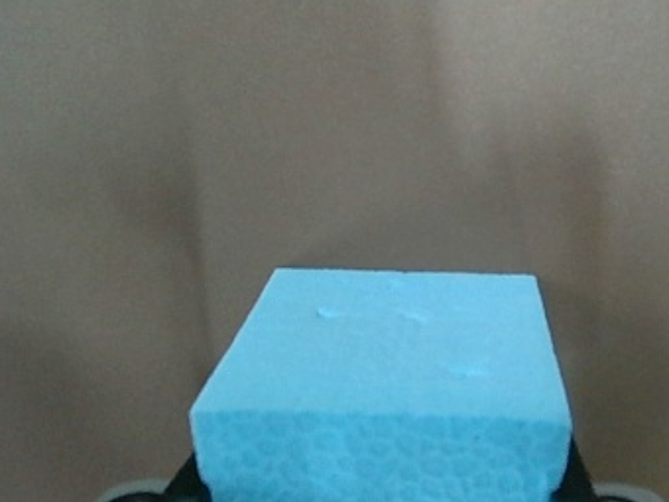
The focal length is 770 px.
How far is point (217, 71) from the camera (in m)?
0.165
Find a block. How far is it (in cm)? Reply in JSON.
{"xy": [380, 424], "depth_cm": 11.6}
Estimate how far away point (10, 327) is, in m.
0.180
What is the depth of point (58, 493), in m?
0.190
